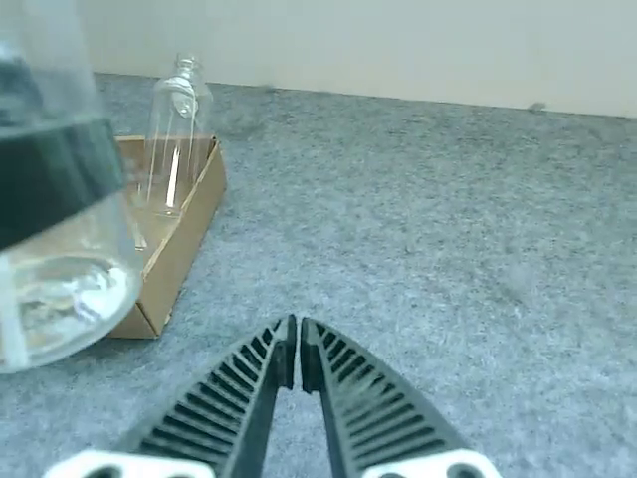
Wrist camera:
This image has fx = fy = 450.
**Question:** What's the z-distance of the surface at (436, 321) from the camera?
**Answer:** about 242 millimeters

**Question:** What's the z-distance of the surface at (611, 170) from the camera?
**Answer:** about 331 millimeters

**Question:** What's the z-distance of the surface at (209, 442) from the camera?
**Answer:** about 83 millimeters

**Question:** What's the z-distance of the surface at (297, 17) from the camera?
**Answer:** about 416 millimeters

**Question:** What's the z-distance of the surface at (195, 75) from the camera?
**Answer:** about 313 millimeters

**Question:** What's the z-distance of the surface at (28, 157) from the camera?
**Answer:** about 101 millimeters

